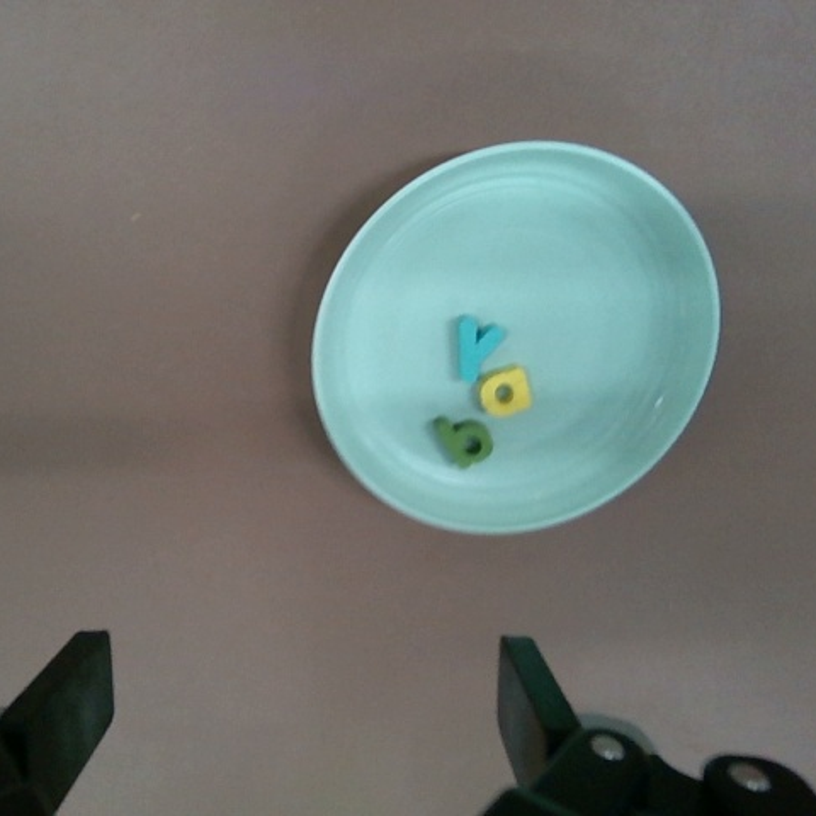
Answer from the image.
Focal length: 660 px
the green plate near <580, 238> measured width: 19.7 cm
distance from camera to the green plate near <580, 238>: 31.4 cm
